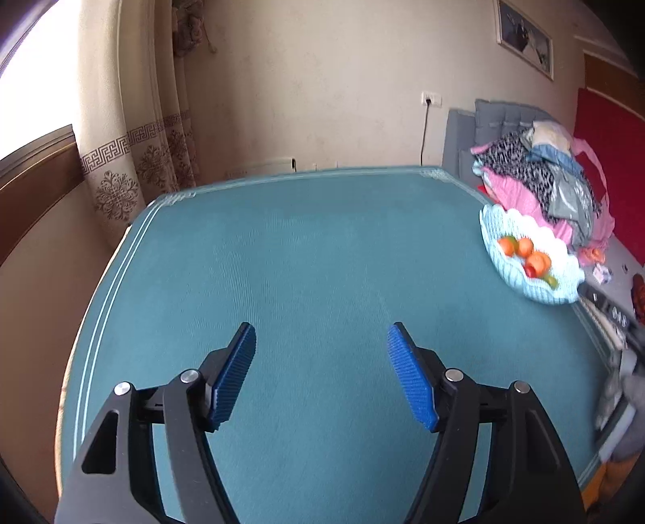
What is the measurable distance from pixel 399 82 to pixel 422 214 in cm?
135.4

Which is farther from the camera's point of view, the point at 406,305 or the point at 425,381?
the point at 406,305

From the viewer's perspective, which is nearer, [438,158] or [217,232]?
[217,232]

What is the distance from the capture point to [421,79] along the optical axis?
119.0 centimetres

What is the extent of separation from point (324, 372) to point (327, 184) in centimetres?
40.0

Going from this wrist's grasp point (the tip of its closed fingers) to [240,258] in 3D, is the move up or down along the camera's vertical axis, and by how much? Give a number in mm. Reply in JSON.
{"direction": "up", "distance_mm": 44}

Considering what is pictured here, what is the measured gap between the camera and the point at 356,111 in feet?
4.25

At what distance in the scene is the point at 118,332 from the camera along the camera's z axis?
0.732 ft

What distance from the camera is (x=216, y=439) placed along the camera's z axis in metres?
0.16

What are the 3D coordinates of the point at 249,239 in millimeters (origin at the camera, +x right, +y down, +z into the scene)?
(-104, -38, 358)

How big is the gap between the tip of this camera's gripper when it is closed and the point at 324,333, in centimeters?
12.1

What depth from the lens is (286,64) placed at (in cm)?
103.1

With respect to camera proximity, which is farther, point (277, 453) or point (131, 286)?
point (131, 286)

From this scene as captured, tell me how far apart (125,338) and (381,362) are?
29.3cm

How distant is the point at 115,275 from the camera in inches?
11.48

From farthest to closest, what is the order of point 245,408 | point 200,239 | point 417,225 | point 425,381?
1. point 417,225
2. point 200,239
3. point 245,408
4. point 425,381

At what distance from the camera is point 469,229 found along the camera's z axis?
384 mm

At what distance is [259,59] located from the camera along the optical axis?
977 millimetres

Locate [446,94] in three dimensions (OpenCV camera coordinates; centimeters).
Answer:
(88.9, -120.6, 127.0)

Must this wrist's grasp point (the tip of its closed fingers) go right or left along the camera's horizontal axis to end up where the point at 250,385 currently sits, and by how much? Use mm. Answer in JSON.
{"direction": "left", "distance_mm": 63}

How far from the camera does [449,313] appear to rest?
259 mm

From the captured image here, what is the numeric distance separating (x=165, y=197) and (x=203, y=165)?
97.2 centimetres

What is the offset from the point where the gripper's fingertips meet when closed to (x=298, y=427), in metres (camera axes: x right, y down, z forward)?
(-0.017, 0.101, 0.044)

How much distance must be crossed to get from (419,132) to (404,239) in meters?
1.51

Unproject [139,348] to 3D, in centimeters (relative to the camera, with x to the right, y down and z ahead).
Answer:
(-20.3, 9.4, 21.3)

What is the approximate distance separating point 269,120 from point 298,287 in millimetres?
1302

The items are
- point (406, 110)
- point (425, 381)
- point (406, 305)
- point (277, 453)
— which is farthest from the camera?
point (406, 110)
